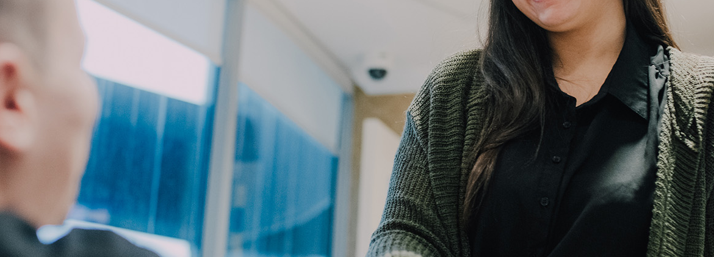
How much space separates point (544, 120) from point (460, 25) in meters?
3.87

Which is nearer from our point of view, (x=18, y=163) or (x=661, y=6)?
(x=18, y=163)

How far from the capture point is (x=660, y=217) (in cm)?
108

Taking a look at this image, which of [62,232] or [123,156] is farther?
[123,156]

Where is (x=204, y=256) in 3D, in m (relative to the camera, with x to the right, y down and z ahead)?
(-0.81, 0.68, 4.21)

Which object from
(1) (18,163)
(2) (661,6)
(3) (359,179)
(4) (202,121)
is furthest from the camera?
(3) (359,179)

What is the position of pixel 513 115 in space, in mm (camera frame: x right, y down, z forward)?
(231, -20, 1215)

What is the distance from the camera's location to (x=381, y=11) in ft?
16.6

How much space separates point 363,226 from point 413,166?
458 centimetres

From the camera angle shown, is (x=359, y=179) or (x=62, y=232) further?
(x=359, y=179)

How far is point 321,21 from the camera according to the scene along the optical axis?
17.4ft

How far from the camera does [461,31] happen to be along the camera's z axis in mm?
4687

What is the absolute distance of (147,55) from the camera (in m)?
3.88

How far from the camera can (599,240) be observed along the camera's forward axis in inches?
43.3

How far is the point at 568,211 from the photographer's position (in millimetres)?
1138

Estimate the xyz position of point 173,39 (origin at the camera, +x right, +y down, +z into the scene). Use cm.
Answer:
(-95, -46, 409)

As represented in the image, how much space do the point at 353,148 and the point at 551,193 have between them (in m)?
5.16

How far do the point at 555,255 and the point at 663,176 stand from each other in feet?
0.58

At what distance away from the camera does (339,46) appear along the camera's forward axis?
570 centimetres

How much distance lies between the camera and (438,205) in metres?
1.17

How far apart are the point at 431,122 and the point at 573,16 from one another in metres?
0.28

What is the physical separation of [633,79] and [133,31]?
2969 millimetres

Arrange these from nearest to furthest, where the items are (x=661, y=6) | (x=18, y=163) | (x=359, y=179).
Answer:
(x=18, y=163), (x=661, y=6), (x=359, y=179)
